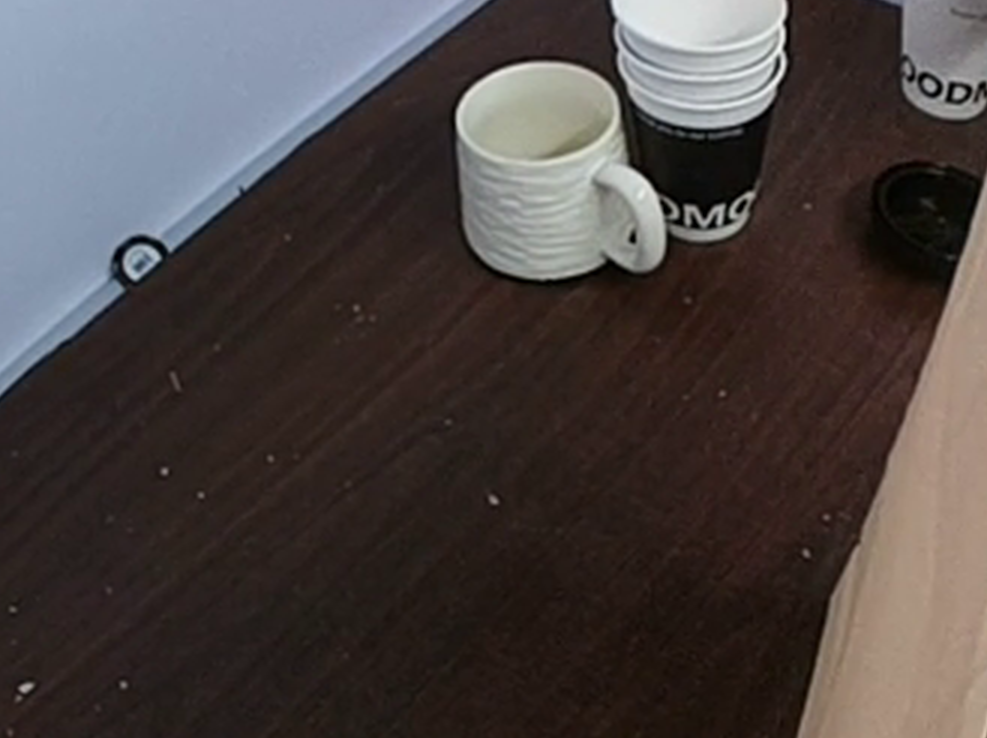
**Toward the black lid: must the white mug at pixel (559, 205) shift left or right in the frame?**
Right.

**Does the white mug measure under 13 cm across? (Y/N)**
Y.

